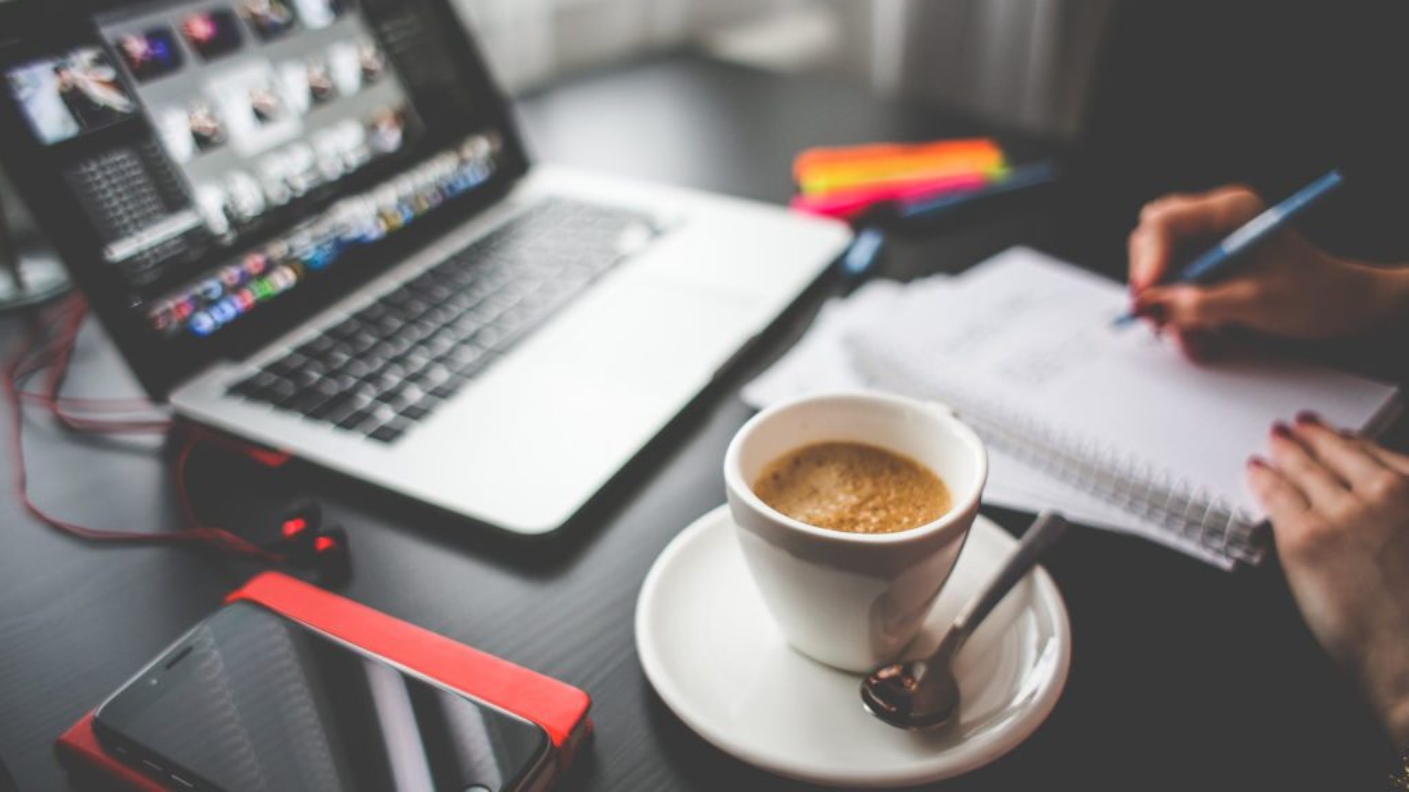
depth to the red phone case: 34.1 centimeters
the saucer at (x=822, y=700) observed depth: 32.3 centimeters
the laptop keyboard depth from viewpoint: 48.2 centimeters
